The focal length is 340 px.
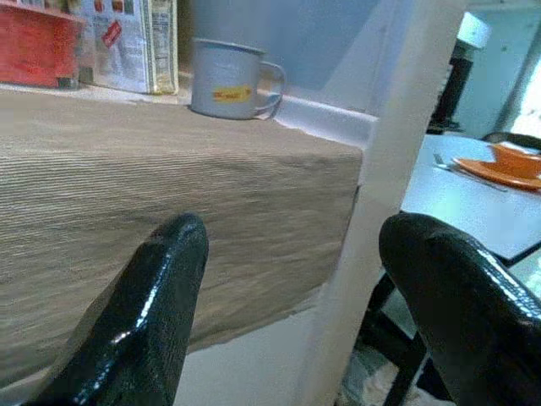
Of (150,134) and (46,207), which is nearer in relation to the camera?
(46,207)

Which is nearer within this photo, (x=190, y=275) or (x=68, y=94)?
(x=190, y=275)

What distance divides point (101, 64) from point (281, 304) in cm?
44.2

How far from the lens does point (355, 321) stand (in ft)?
1.616

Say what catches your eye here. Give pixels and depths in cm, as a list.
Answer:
- mug (228, 77): 38.2 cm
- plate (483, 170): 82.2 cm

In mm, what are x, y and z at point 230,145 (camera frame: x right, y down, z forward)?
(-31, -41, 265)

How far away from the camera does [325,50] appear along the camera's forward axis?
0.390 meters

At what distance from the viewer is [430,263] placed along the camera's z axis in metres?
0.077

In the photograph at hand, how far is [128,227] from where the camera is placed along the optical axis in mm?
214

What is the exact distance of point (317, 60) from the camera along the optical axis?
0.401 m

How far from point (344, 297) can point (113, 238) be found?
323mm

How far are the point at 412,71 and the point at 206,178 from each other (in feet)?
0.817

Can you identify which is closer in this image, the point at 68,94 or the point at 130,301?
the point at 130,301

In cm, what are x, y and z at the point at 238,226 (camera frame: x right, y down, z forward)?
(-2.6, 2.3, 27.5)

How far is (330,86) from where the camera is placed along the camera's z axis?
0.390 metres

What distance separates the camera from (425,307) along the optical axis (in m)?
0.081

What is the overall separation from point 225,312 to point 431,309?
0.257 m

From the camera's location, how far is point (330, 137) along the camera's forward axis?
14.88 inches
